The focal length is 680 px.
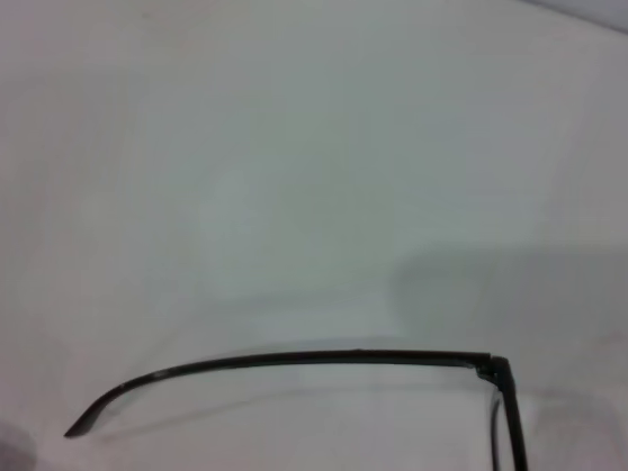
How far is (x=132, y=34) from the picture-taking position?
1.103 feet

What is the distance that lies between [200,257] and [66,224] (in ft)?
0.22

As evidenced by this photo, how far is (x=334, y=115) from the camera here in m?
0.30

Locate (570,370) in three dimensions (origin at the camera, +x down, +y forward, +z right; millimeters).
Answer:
(48, 244, 92)

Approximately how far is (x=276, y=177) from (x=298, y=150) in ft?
0.05

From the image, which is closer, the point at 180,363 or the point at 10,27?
the point at 180,363

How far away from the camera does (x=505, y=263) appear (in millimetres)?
263

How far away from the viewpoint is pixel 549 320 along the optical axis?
25.2 centimetres

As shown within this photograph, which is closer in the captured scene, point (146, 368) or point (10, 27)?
point (146, 368)

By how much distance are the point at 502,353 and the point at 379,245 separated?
0.06 m

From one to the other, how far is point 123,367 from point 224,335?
41 mm

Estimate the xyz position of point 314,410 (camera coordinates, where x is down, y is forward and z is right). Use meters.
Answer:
(0.064, 0.248, 0.000)

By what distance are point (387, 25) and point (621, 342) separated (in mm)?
171

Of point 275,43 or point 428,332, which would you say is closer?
point 428,332

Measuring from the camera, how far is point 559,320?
9.90 inches

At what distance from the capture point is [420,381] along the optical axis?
248mm

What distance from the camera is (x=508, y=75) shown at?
11.70 inches

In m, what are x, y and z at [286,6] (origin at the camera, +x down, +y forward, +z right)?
(-0.109, 0.326, -0.013)

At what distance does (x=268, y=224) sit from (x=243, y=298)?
0.03 m

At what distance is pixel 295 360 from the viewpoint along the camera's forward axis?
256 millimetres

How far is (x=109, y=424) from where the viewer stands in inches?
10.09
